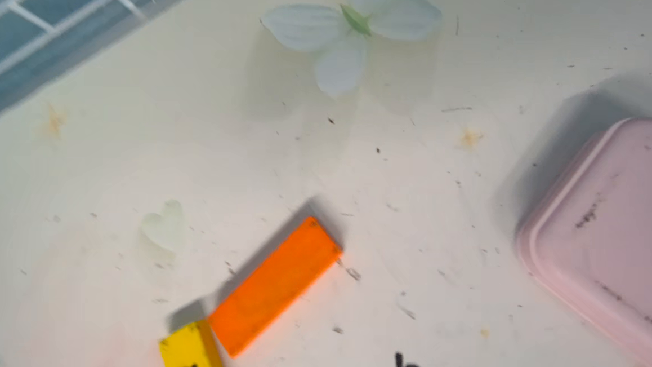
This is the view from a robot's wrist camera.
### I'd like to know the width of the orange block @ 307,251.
0.028 metres

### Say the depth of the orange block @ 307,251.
0.226 metres

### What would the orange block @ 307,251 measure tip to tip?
0.089 metres

